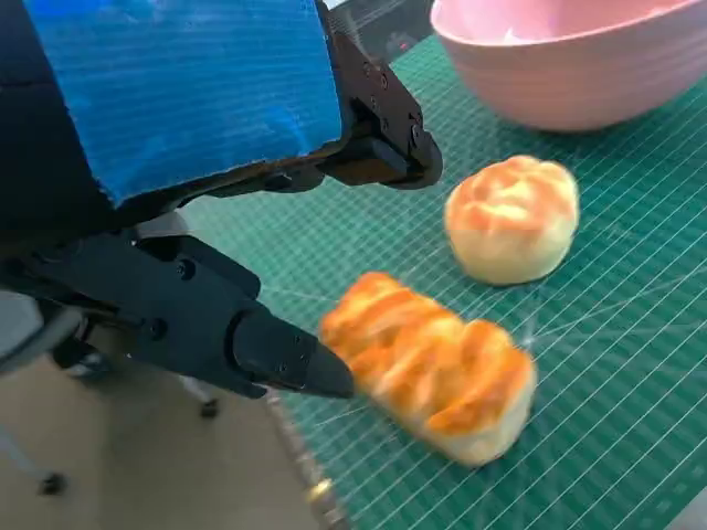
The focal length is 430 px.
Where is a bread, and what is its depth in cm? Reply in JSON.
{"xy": [450, 378], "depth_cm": 18.9}
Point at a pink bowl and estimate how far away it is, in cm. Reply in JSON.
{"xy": [558, 65], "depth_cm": 23.3}
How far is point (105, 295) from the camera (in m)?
0.072
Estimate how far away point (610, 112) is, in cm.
26.2
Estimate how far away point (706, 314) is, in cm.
20.6
